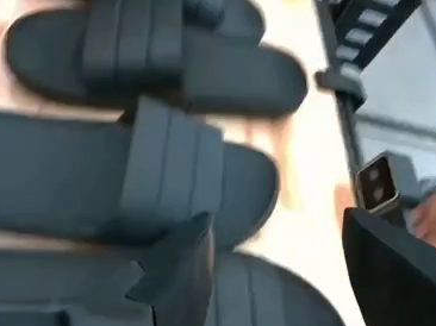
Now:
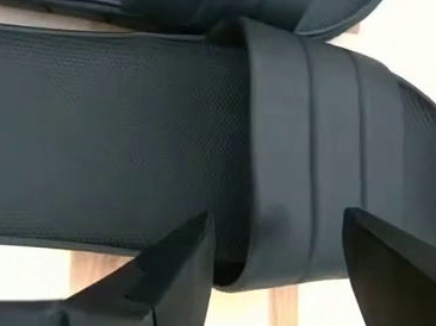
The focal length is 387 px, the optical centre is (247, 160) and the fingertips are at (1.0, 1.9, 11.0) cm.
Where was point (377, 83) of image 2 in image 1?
[262, 272]
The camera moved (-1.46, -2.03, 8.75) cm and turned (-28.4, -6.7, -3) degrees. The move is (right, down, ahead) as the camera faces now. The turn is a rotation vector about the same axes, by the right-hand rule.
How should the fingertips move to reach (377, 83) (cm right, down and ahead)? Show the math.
In image 1: (262, 272)
Lens distortion: small
With the camera's turn undone = (262, 272) rotated by (28.4, 6.7, 3) degrees = (307, 78)
Parallax in x = 307 - 377 = -70 px
Pixels from centre = 307 - 247 = 60 px
Depth = (focal length × move right - pixels from centre × move ahead) / parallax = (387 × (-1.46) - 60 × 8.75) / (-70) = (-565.02 - 525) / (-70) = -1090.02 / (-70) = 15.6 cm
Right of the camera = (x - centre x) × depth / focal length = (377 - 247) × 15.6 / 387 = 5.2 cm
Down from the camera = (y - centre y) × depth / focal length = (83 - 160) × 15.6 / 387 = -3.1 cm
Offset = (right, down, depth) - fingertips = (5.2, -3.1, 15.6) - (1.0, 1.9, 11.0) = (4.2, -5.0, 4.6) cm
Between the fingers? no
